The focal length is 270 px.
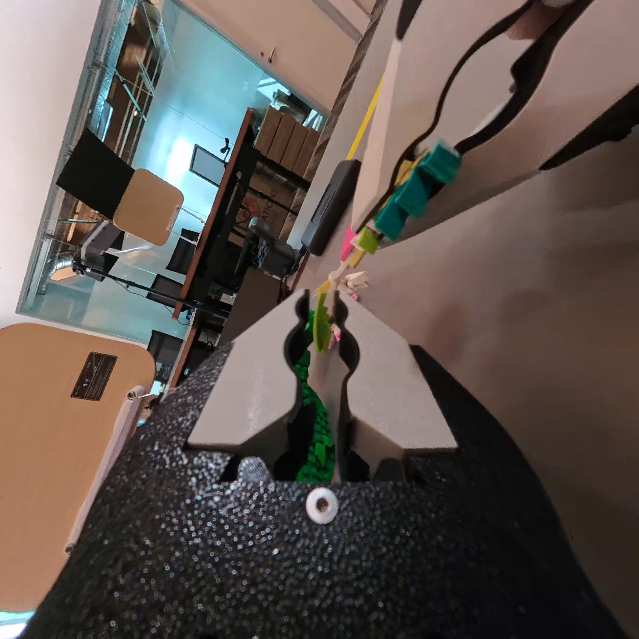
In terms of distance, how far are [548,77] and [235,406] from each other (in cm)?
12.8

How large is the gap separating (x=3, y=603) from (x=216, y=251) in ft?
4.865

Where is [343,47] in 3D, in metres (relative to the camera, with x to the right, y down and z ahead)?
(0.303, -3.468, 3.413)

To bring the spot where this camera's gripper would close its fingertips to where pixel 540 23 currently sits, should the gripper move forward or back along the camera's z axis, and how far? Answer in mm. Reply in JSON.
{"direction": "back", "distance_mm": 56}

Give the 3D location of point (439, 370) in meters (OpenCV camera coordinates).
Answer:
(0.038, 0.016, 0.084)

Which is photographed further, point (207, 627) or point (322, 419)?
point (322, 419)

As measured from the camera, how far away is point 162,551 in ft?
0.144

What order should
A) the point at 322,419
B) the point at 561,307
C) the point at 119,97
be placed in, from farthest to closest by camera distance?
the point at 119,97, the point at 322,419, the point at 561,307

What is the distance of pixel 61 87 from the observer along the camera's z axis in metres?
2.621

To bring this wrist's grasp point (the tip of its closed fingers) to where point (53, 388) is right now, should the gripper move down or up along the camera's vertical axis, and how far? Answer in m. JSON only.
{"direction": "down", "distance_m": 0.118}

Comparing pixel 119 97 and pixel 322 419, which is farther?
pixel 119 97

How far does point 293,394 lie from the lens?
7.6 cm

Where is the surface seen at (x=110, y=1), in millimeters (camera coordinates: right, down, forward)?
(-2048, -3116, 2625)

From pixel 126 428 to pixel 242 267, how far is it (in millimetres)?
2064

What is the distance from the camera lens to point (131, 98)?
3.042m

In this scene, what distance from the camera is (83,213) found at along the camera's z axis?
3499mm

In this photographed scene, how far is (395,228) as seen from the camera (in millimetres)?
101

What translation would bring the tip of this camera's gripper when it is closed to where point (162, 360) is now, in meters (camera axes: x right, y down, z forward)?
(-1.369, 0.371, 2.187)

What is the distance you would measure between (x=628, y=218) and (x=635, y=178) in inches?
0.72

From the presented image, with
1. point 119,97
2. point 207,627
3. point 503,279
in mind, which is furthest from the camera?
point 119,97

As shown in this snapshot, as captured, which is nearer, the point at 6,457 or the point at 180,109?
the point at 6,457

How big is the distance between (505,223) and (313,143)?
419.4 cm

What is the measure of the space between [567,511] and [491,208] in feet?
0.509

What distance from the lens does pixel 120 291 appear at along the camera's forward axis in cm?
336.4

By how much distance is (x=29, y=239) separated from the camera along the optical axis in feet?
9.390

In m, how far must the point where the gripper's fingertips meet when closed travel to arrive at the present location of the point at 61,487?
0.482

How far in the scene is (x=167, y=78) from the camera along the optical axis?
2.946 metres
